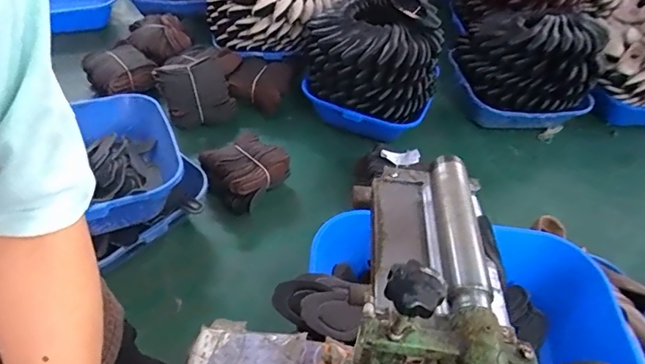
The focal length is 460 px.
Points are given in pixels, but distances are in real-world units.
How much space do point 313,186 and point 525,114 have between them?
0.956 m

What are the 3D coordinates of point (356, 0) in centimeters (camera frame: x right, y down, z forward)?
(13.6, -72.3, 184.1)

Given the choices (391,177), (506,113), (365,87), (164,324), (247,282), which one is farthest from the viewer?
(506,113)

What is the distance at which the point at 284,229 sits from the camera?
1.689m

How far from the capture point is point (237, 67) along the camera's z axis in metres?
2.084

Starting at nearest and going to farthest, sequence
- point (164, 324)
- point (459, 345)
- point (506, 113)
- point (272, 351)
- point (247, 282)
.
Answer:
point (459, 345), point (272, 351), point (164, 324), point (247, 282), point (506, 113)

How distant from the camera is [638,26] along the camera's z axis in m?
1.884

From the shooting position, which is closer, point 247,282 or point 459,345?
point 459,345

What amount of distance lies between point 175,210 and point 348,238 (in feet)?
2.218

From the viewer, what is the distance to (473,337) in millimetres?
335

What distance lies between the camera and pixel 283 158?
5.475ft

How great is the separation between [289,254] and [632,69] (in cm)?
154.9

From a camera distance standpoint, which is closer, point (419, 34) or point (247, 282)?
point (247, 282)

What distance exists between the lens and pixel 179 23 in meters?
2.304

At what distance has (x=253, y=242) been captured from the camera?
1582 mm

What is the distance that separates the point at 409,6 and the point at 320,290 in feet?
4.802

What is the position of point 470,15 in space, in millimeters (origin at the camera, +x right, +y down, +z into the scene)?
(673, -756, 2094)

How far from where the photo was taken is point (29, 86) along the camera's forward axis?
235mm

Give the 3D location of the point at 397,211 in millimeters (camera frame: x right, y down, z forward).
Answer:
(79, 31, 486)

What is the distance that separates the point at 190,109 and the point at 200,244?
0.619 metres

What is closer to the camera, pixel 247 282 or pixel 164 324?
pixel 164 324

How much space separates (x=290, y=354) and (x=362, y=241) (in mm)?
385

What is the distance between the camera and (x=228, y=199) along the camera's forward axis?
160.2 centimetres
